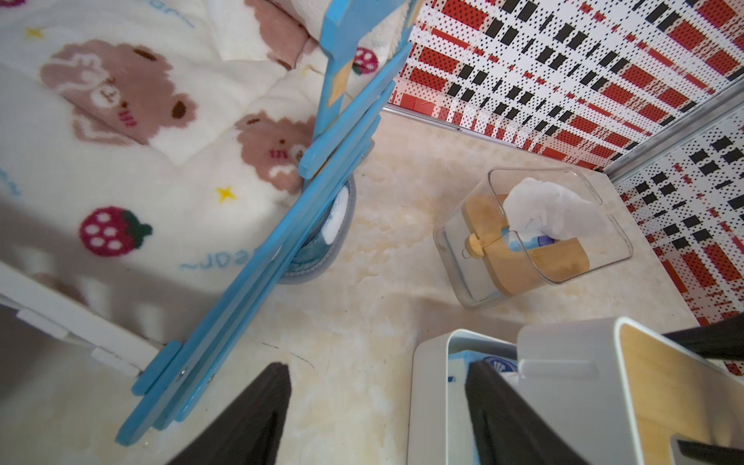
[INFO] the crib left/right from fingers: 9 cm to the left
[INFO] sensor-to-crib distance: 11 cm
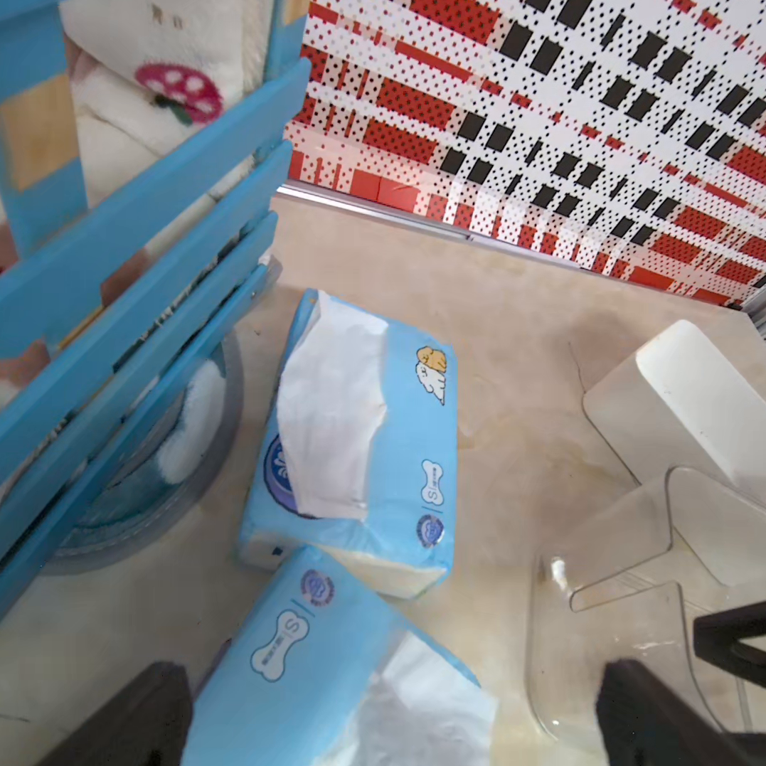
[INFO] the tissue paper located at (333, 407) left/right from fingers: 3 cm to the left
[INFO] sensor-to-tissue paper located at (333, 407) distance: 23 cm
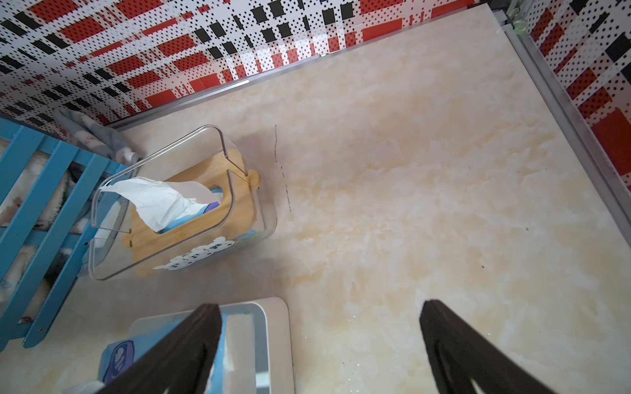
[INFO] the tissue paper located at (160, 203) left/right from fingers: 20 cm to the left
[INFO] sensor-to-tissue paper distance: 28 cm
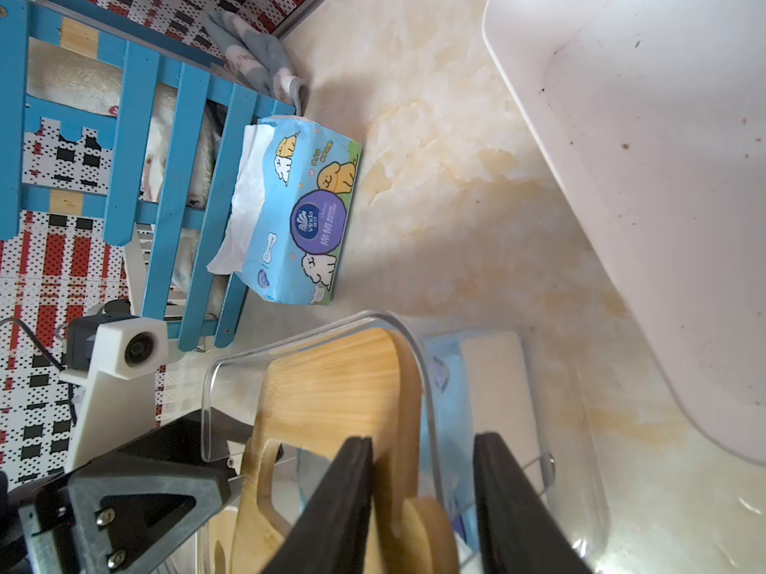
[INFO] the blue crib left/right from fingers: 26 cm to the left
[INFO] sensor-to-white tissue sheet located at (247, 198) distance: 31 cm
